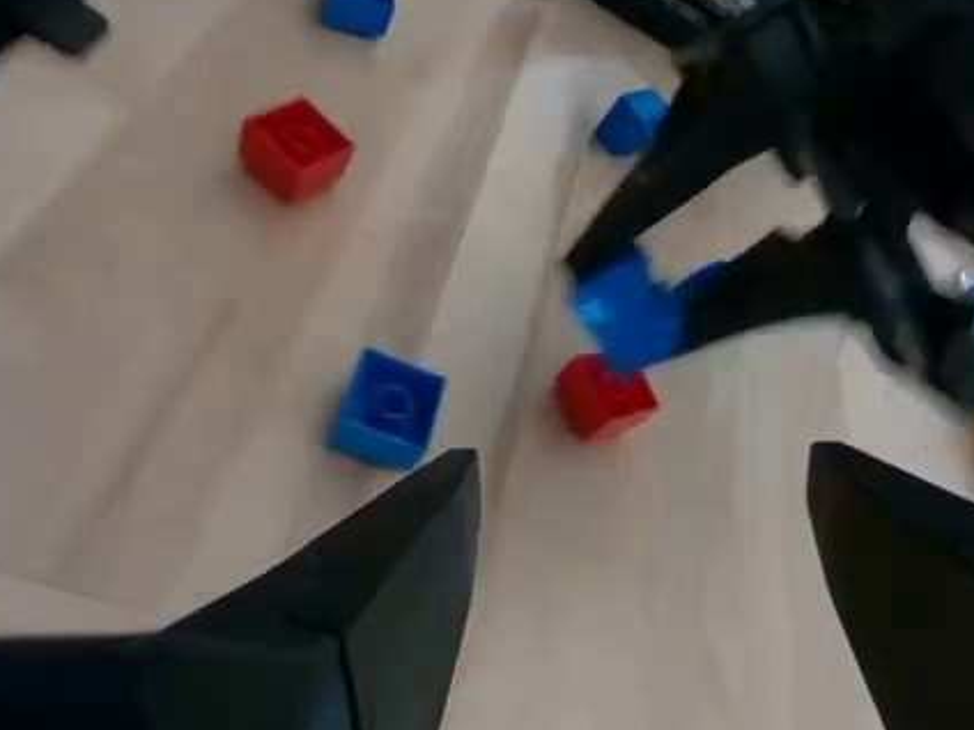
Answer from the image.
* **the small blue block near (393, 393) offset from gripper (L/R):** 7 centimeters left.
* **fingertip move to the red block near (297, 150) (L/R, U/D, F/B):** 12 centimeters left, then 3 centimeters up, then 21 centimeters forward.
* **TCP to the small blue block near (393, 393) along tool axis:** 15 centimeters.
